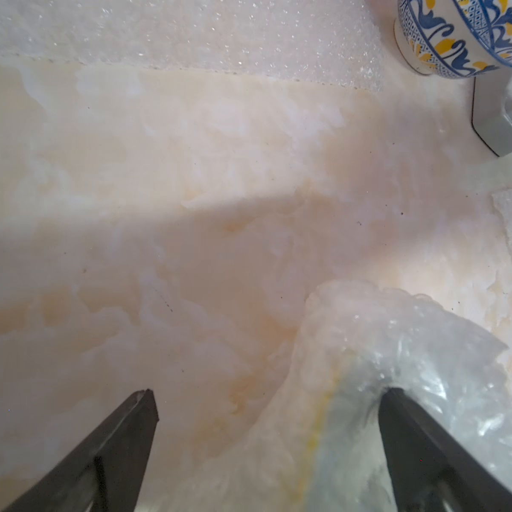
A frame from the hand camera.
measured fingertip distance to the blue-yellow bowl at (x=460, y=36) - 9.4 inches
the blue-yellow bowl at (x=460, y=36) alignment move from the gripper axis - right 5.0 inches, up 4.7 inches
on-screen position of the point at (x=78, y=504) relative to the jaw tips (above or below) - below
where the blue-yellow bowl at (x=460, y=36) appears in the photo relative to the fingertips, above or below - above
